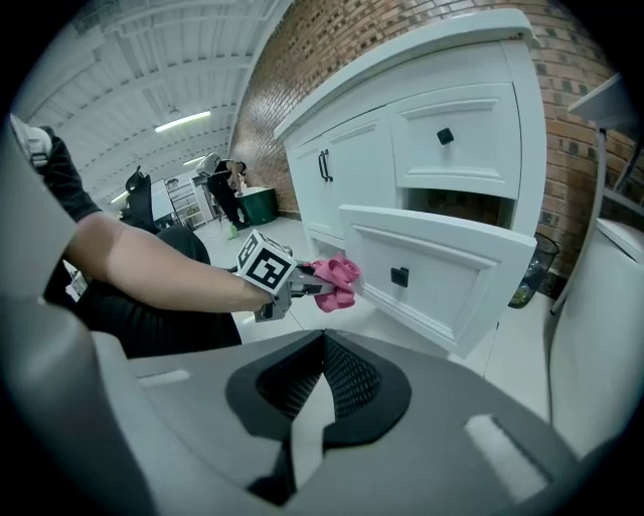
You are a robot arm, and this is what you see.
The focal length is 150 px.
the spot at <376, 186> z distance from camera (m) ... 0.430
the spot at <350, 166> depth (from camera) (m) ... 0.471
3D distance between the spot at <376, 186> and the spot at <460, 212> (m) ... 0.531
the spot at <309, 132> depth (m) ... 0.541
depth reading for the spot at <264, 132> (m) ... 1.893
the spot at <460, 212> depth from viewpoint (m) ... 0.586
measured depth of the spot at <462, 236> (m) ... 0.133
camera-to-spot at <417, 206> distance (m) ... 0.459
